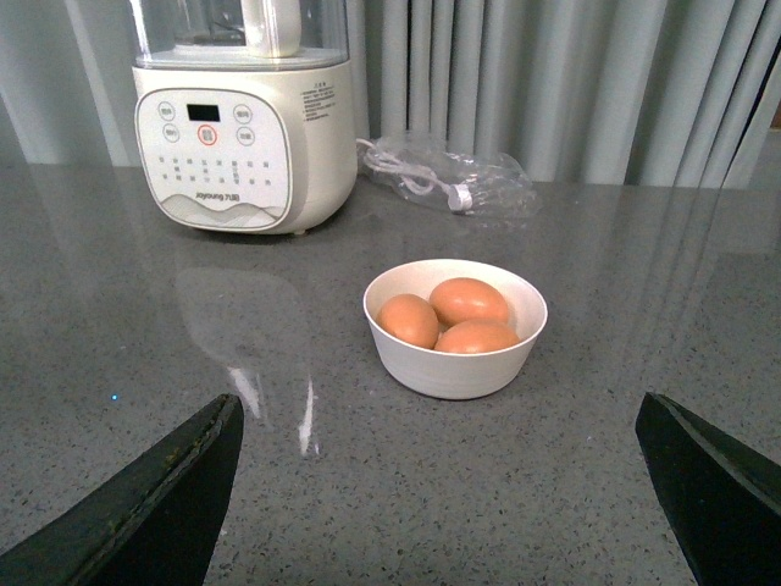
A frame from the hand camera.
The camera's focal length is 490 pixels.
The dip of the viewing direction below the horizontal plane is 30 degrees.
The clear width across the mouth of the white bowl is 0.109 metres.
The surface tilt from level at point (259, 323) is 0 degrees.
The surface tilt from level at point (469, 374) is 75 degrees.
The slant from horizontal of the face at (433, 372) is 75 degrees.
